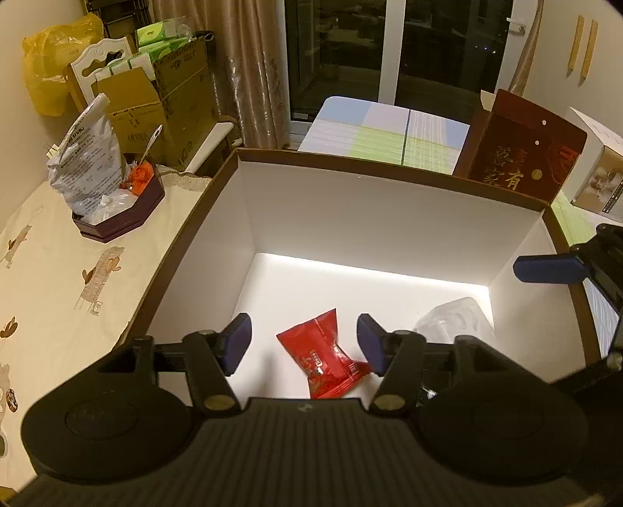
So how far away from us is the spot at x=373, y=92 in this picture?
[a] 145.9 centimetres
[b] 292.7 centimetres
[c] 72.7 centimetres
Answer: [a]
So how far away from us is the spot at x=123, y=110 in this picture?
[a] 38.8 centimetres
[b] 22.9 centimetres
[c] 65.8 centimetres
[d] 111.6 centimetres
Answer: [c]
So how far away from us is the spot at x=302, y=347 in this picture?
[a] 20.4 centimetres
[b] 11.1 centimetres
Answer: [a]
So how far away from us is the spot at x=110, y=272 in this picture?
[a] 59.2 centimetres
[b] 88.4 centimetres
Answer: [a]
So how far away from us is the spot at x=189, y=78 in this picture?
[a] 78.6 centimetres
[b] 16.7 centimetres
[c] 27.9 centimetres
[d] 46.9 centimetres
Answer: [a]
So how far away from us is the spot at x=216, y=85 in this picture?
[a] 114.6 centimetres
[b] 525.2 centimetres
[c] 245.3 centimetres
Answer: [a]
